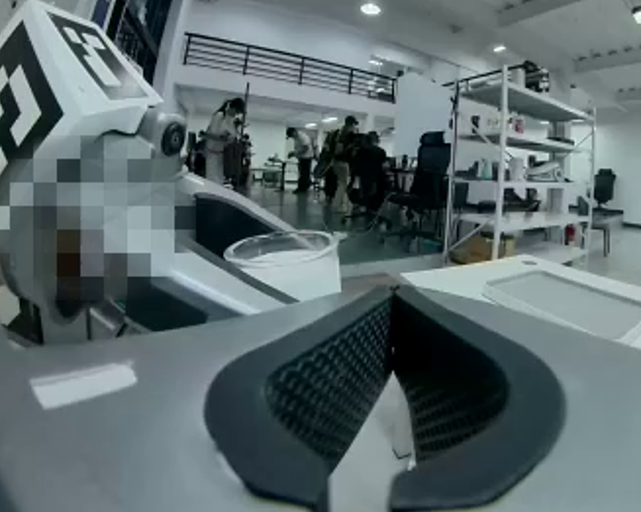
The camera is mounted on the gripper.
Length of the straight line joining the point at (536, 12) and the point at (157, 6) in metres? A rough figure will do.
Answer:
Around 5.6m
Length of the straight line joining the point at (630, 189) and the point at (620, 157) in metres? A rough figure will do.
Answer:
Around 0.6m
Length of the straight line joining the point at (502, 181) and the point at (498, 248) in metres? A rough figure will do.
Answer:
Around 0.5m
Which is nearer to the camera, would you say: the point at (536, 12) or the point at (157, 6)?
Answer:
The point at (536, 12)
